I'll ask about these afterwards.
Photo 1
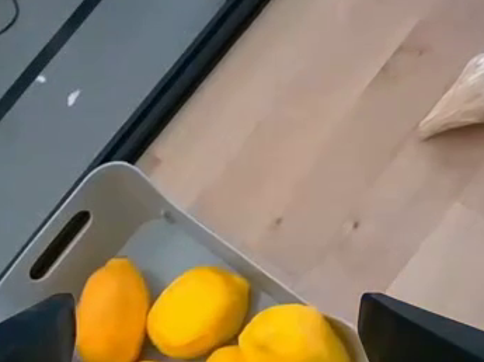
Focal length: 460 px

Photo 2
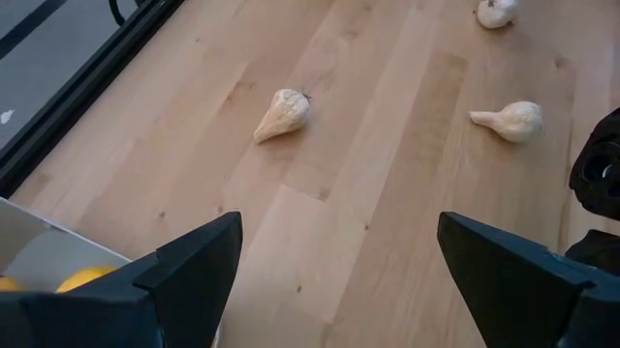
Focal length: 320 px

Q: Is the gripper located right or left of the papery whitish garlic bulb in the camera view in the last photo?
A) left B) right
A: A
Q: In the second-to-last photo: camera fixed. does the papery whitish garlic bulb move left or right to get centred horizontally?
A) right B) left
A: B
